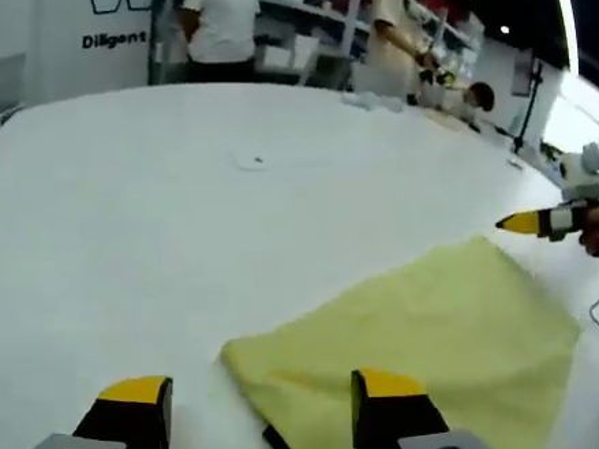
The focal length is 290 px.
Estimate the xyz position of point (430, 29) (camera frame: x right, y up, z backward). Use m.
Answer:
(1.723, 2.420, -2.743)

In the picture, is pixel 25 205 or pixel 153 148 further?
pixel 153 148

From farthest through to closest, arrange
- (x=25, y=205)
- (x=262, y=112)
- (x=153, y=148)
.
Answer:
(x=262, y=112)
(x=153, y=148)
(x=25, y=205)

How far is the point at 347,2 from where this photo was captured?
1.961 meters

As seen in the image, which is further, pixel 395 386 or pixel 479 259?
pixel 479 259

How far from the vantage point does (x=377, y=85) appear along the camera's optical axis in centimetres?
129.8

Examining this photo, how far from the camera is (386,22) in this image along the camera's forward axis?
116.0 cm

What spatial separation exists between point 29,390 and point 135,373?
73 millimetres

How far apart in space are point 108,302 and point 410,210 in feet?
1.116

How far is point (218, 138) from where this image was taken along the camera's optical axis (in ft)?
1.362

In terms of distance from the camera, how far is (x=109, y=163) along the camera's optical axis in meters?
0.304

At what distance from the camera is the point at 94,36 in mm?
1449

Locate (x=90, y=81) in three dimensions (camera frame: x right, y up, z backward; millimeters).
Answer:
(-1571, 1179, -1632)

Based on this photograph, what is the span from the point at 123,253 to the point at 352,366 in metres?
0.186

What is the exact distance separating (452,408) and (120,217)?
1.012 feet

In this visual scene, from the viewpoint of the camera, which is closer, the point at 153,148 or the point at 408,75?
the point at 153,148

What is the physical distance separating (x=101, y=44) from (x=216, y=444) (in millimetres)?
2536

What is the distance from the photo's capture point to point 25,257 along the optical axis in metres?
0.159

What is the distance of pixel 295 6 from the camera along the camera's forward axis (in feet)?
5.570

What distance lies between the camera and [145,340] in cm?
14.5

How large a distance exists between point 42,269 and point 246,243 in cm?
17.3

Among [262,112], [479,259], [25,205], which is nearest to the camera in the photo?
[25,205]

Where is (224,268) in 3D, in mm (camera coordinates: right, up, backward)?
(-56, -32, -210)
